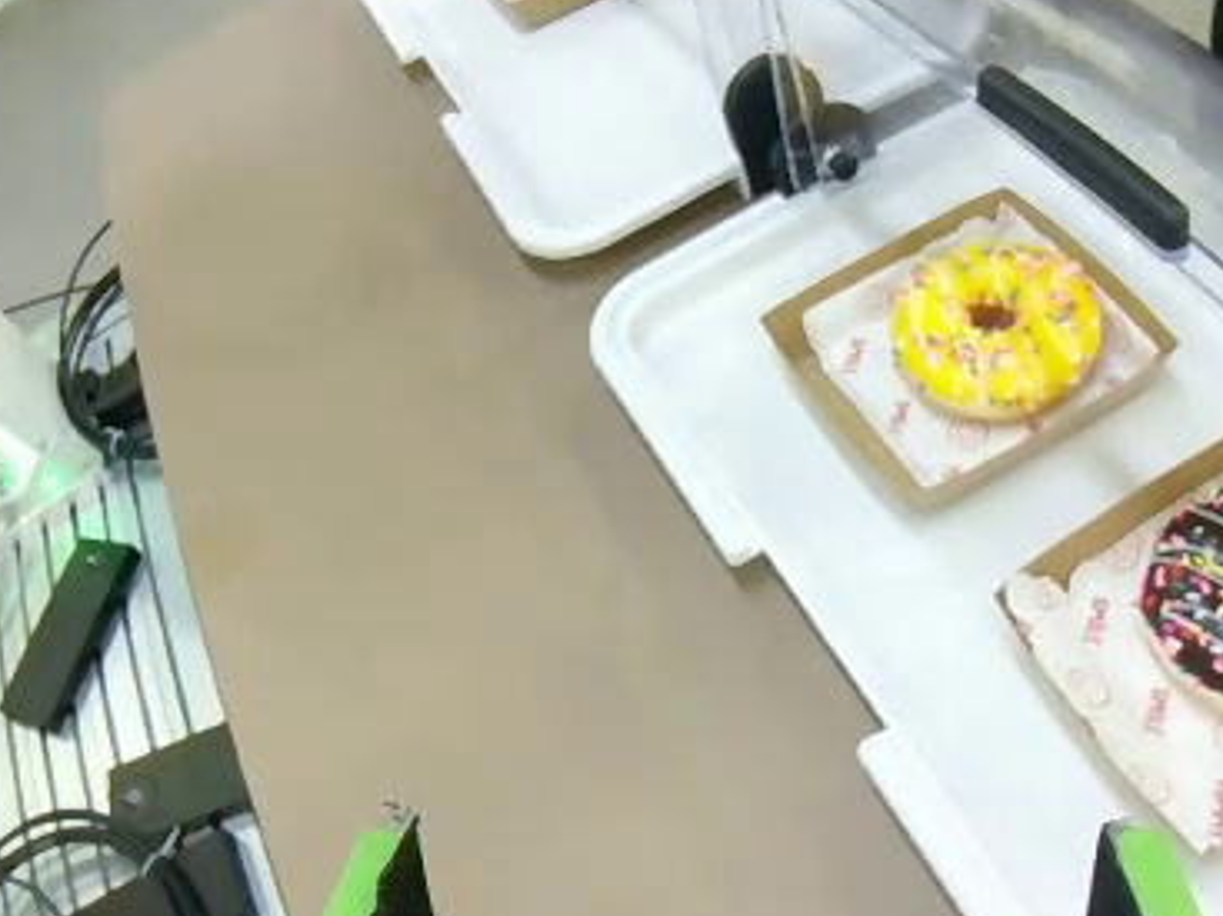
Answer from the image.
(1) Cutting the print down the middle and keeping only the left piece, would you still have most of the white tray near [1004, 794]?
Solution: no
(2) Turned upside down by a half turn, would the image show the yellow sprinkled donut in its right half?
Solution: no
